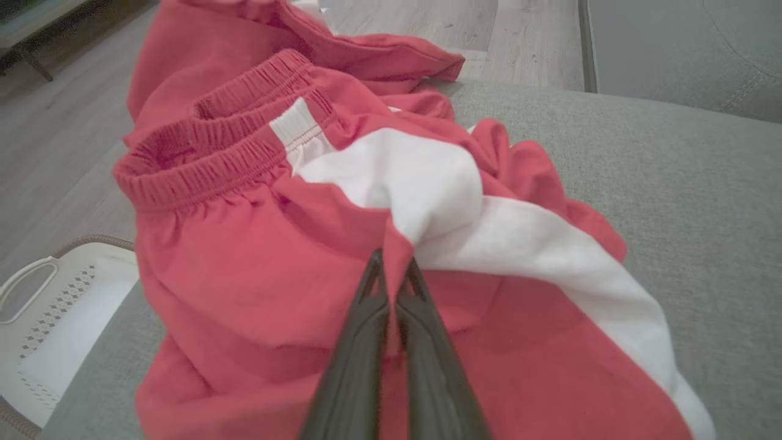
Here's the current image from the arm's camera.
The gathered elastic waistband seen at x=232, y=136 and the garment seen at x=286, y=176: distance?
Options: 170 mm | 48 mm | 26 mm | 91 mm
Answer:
48 mm
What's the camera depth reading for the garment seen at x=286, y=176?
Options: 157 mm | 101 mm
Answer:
157 mm
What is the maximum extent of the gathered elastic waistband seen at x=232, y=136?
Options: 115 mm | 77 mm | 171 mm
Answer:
115 mm
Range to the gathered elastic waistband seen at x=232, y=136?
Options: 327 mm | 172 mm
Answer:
172 mm
